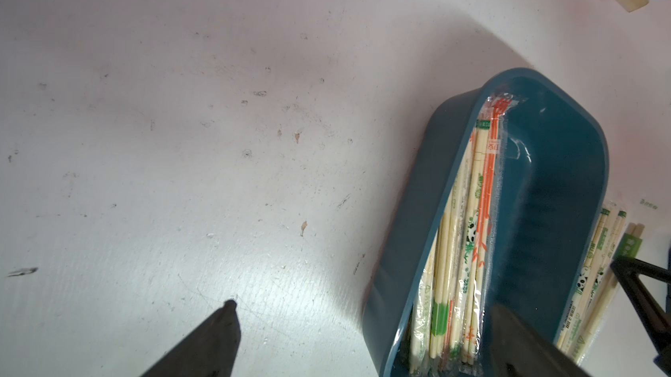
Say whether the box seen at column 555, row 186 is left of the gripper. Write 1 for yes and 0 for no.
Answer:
0
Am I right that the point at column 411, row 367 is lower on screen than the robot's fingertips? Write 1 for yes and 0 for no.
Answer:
1
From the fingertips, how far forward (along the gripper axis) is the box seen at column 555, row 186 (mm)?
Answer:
163 mm
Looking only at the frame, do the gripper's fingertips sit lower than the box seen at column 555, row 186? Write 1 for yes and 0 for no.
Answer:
1
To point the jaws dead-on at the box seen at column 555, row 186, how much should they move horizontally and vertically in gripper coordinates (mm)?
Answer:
190 mm to the right, 39 mm down
